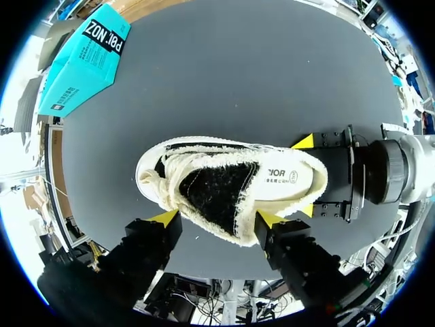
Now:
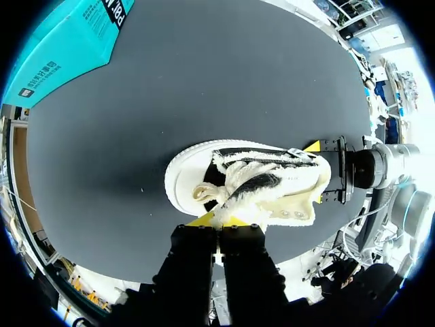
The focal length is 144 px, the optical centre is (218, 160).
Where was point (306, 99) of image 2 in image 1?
[296, 85]
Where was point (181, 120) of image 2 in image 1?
[157, 123]
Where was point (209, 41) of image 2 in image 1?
[182, 50]
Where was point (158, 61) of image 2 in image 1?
[143, 77]
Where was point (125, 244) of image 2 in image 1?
[121, 222]
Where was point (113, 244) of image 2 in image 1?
[114, 222]
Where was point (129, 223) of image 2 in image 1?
[124, 205]
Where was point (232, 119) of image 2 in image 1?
[197, 118]
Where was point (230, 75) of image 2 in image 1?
[198, 76]
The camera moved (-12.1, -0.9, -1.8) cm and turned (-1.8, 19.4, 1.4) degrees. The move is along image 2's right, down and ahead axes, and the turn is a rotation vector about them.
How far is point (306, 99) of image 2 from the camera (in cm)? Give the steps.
In image 1: (296, 85)
Lens distortion: too large to triangulate
Depth by eye ≈ 22.9 cm
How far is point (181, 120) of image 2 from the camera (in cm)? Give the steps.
In image 1: (157, 123)
Lens distortion: too large to triangulate
Depth by eye ≈ 19.1 cm
